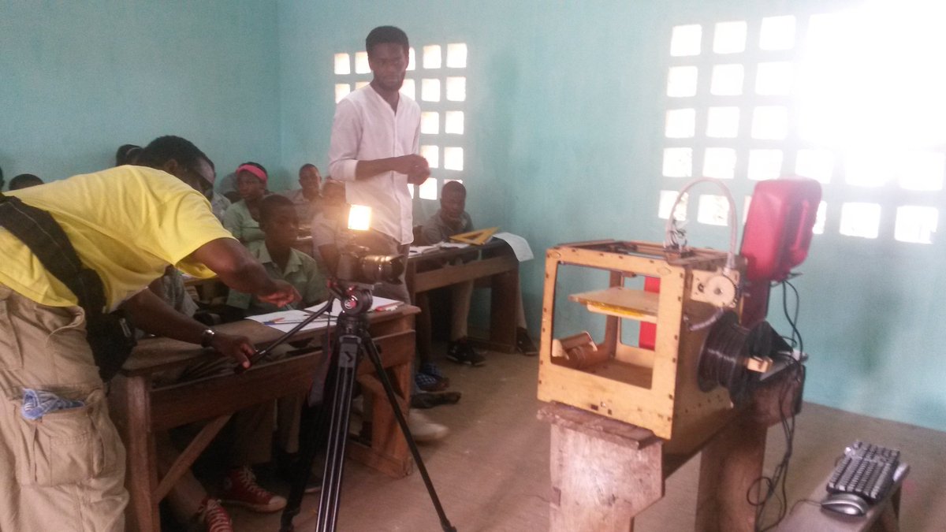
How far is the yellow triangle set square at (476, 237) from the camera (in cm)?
396.7
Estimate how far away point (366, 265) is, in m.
1.621
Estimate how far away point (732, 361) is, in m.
1.358
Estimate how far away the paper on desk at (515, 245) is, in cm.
400.0
